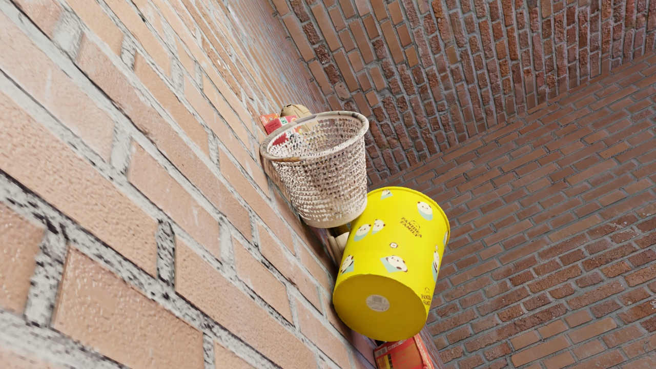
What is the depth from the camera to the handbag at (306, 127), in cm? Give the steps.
Edges: (283, 106), (323, 143)
Physical span parallel to the image plane ≈ 15.2 cm
Span in the image = √((323 - 283)² + (143 - 106)²) = 54 px
Focal length ≈ 470 px
Distance = focal length × physical span / span in the image = 470 × 15.2 / 54 = 132.3 cm
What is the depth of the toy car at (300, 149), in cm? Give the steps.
Edges: (298, 132), (298, 162)
Physical span parallel to the image plane ≈ 6.7 cm
Span in the image = 162 - 132 = 30 px
Distance = focal length × physical span / span in the image = 470 × 6.7 / 30 = 105.0 cm
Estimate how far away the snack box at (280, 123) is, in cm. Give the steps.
Edges: (259, 117), (299, 117)
Physical span parallel to the image plane ≈ 9.6 cm
Span in the image = 299 - 259 = 40 px
Distance = focal length × physical span / span in the image = 470 × 9.6 / 40 = 112.8 cm
